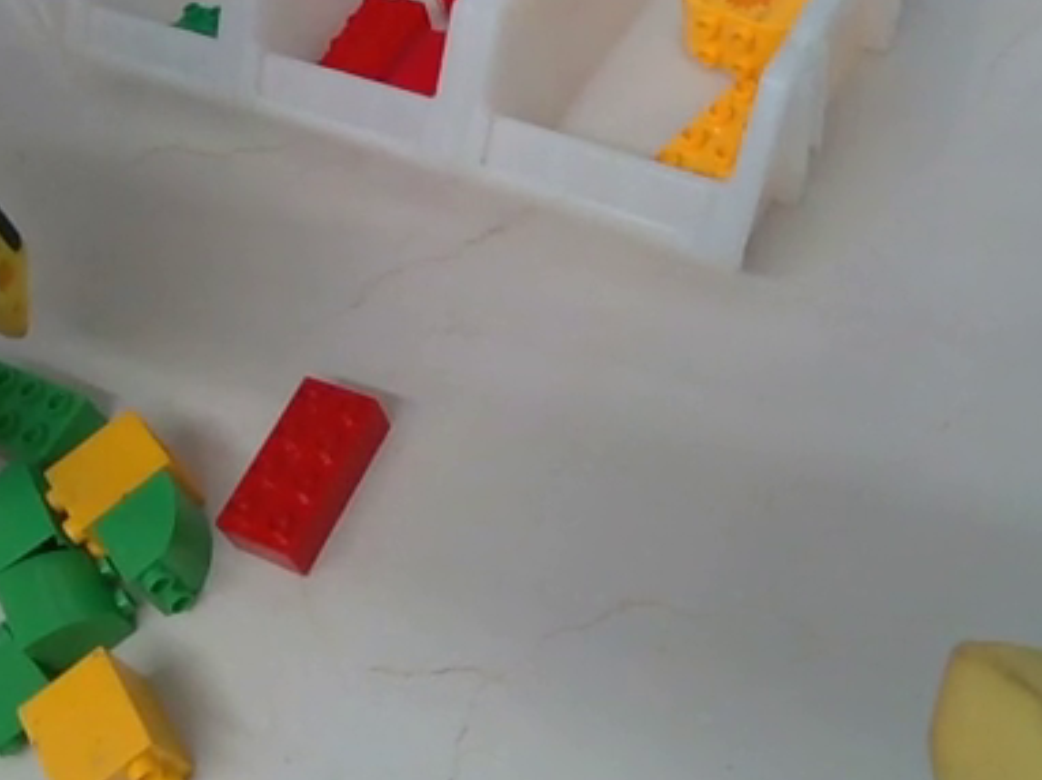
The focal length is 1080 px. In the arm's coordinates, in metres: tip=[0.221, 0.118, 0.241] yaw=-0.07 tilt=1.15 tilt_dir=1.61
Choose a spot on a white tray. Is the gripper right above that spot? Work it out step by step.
White tray: pixel (628, 173)
Going straight down, the gripper lands: below the image
Gap right in the image ≈ 0.030 m
Gap up in the image ≈ 0.242 m
Image right, in the arm's axes = (cos(yaw), sin(yaw)) = (cos(-0.07), sin(-0.07)) = (0.998, -0.070)
Image up, in the arm's axes = (-sin(yaw), cos(yaw)) = (0.070, 0.998)
Move = gap right · image right + gap up · image up = 0.030 · (0.998, -0.070) + 0.242 · (0.070, 0.998) = (0.047, 0.239) m
Target = tip + move = (0.221, 0.118) + (0.047, 0.239) = (0.268, 0.357) m
Distance to move = √(0.047² + 0.239²) = 0.244 m
Lined up (within 0.02 m)? 0.244 ≥ 0.02, so no
